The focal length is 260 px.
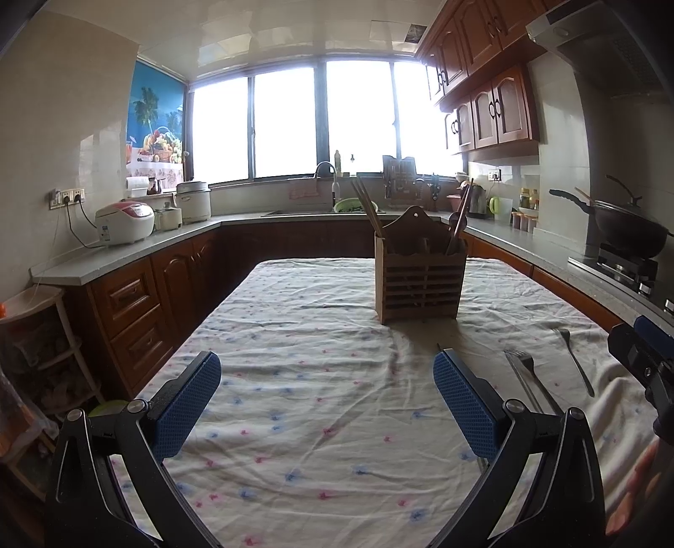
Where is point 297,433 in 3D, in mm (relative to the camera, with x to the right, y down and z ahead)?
(-25, 149, 215)

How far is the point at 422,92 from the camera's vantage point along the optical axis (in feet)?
6.038

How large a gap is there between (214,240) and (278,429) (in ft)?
5.026

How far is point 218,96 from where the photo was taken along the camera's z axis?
197.2 centimetres

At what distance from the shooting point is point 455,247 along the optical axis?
40.2 cm

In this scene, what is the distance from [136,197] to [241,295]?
1.504 metres

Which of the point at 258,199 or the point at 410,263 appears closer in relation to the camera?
the point at 410,263

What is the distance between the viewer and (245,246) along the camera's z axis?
1.649 meters

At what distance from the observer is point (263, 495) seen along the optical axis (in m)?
0.146

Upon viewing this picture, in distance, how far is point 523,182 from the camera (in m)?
1.201

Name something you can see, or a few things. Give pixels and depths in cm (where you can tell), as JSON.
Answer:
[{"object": "stove", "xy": [619, 269]}, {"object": "table", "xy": [320, 345], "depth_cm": 36.1}, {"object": "sink", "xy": [320, 213]}, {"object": "low shelf", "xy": [38, 350]}, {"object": "forks", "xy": [526, 364], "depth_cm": 25.2}, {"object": "slatted wooden utensil holder", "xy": [421, 280], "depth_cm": 39.2}]

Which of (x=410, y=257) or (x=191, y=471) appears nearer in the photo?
(x=191, y=471)

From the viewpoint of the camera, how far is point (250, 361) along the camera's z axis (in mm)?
323

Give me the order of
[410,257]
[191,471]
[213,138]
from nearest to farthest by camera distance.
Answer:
[191,471] < [410,257] < [213,138]

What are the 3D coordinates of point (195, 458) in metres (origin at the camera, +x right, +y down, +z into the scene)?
(-0.117, 0.165, 0.172)

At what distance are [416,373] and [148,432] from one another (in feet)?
0.979

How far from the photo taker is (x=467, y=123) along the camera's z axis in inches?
53.81

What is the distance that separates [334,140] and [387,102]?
2.068 ft
